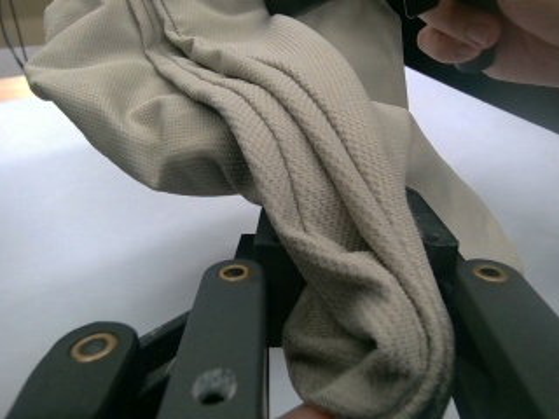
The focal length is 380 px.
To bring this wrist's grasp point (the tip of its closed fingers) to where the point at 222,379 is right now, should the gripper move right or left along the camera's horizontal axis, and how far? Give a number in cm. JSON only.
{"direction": "left", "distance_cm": 2.4}

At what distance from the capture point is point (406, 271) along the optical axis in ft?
0.239

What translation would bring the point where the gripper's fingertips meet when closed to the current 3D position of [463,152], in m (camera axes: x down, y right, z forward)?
(-0.063, 0.184, 0.288)

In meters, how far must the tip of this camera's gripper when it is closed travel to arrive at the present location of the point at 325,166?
0.033

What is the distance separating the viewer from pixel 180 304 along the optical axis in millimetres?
227

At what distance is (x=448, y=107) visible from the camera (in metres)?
0.481

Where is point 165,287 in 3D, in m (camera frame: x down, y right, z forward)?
(0.047, -0.069, 0.235)

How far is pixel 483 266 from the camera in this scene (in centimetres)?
7.6

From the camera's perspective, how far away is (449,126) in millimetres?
439

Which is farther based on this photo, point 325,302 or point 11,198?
point 11,198

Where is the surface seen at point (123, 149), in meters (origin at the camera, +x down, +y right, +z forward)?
(-0.015, -0.039, 0.098)

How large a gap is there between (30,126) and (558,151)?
21.69 inches

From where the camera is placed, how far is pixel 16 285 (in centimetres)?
22.5

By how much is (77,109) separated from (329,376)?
0.297ft

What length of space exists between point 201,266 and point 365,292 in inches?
7.48

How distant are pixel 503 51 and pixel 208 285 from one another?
0.752ft

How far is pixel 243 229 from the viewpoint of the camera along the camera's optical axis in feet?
0.916

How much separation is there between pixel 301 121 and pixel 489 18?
0.568 feet

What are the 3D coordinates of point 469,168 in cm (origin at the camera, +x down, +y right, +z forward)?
(-4.2, 19.4, 37.7)

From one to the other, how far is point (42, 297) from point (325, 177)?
208mm

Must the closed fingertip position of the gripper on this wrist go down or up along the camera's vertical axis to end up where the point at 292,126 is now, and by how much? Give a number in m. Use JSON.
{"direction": "up", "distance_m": 0.020}

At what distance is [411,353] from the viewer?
0.220 ft

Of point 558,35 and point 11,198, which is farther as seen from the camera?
point 11,198

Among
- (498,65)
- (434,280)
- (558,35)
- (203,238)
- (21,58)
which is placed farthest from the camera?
(21,58)

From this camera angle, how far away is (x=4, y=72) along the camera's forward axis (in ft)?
4.431

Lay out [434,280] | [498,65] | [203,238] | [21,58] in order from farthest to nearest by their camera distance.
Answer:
[21,58] → [203,238] → [498,65] → [434,280]

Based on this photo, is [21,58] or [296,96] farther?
[21,58]
